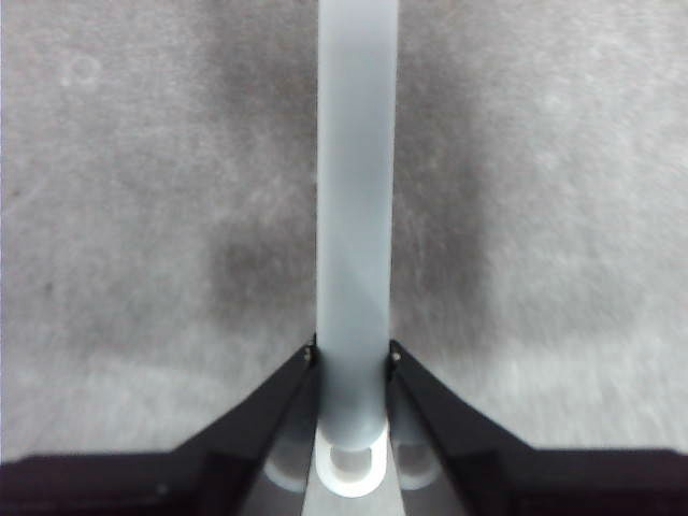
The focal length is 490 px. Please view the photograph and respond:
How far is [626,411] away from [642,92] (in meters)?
0.115

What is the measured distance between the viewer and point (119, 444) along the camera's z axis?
156 mm

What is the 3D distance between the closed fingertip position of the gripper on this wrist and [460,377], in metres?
0.051

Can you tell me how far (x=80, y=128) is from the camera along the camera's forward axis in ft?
0.547

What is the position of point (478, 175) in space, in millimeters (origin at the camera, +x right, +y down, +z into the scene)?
(45, -30, 174)

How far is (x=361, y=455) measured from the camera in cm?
12.5

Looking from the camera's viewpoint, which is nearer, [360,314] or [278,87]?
[360,314]

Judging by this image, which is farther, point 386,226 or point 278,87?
point 278,87

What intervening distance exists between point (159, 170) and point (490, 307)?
123 mm

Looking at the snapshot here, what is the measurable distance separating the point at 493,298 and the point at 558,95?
7.9 centimetres

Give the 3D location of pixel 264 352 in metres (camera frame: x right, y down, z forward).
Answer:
(-0.029, 0.031, 0.162)

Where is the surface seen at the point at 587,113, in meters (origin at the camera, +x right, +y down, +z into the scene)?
(0.086, -0.053, 0.179)

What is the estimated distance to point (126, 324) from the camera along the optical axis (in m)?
0.160

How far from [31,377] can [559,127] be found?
0.651ft

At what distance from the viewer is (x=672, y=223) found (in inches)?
6.95

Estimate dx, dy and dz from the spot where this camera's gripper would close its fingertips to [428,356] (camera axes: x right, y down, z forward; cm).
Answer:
(2.6, 0.6, 3.3)

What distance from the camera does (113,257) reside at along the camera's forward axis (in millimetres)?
163

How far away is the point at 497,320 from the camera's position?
16.8 centimetres

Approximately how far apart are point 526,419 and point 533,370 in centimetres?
1.7

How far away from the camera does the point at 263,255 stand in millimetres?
166

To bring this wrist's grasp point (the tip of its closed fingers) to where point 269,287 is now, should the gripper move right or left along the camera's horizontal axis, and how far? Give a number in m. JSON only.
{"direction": "left", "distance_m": 0.028}

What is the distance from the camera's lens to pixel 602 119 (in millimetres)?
180

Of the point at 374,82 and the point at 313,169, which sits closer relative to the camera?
the point at 374,82

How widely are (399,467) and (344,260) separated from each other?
0.161 ft

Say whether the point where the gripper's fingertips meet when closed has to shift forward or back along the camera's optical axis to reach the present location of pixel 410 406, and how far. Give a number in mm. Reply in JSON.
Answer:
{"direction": "back", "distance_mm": 33}
